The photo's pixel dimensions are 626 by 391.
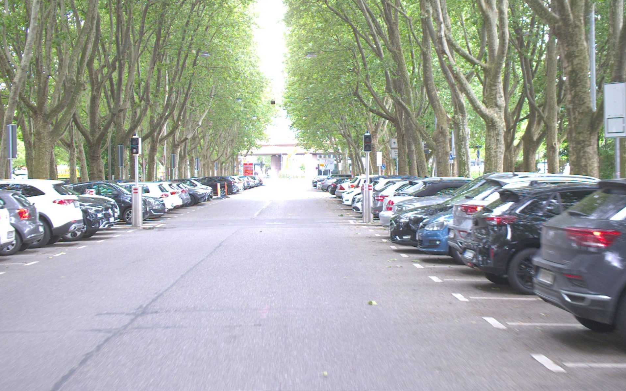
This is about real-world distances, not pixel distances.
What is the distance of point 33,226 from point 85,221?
2.93m

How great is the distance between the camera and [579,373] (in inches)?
341

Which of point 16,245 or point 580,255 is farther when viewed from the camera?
point 16,245

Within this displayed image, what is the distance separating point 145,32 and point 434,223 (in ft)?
181

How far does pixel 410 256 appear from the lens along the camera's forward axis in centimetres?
2096

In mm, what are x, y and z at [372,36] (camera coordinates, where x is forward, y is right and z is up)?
(70790, 3726, 9965)

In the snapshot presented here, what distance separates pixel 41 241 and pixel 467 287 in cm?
1228

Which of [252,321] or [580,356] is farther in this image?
[252,321]

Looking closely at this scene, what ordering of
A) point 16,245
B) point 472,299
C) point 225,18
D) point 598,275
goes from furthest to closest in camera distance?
point 225,18, point 16,245, point 472,299, point 598,275

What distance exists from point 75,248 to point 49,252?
165 cm

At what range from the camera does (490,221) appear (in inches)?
580

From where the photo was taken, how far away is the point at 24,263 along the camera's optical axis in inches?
827

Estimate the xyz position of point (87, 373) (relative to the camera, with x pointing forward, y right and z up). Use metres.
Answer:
(8.80, -1.76, -1.38)

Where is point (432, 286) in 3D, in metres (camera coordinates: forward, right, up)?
(15.43, 1.64, -1.24)

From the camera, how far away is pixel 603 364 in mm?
9154

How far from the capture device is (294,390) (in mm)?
7954

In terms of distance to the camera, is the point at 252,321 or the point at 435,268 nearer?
the point at 252,321

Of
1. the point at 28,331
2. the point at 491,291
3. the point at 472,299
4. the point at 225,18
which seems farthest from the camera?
the point at 225,18

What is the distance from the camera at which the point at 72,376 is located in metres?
8.57

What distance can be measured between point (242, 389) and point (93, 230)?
796 inches

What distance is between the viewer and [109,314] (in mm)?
12704

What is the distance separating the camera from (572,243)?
979cm

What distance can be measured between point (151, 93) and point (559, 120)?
29.8 meters
